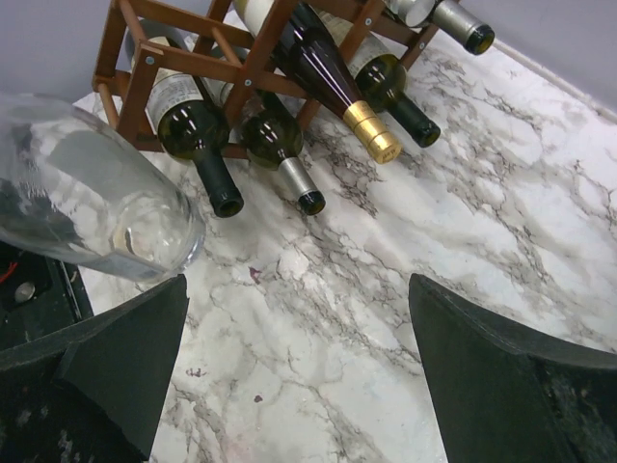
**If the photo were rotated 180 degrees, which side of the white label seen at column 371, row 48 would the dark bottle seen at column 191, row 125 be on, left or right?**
Right

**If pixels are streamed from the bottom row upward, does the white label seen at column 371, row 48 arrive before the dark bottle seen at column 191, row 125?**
No

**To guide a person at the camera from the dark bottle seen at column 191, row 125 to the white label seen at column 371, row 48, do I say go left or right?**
Right

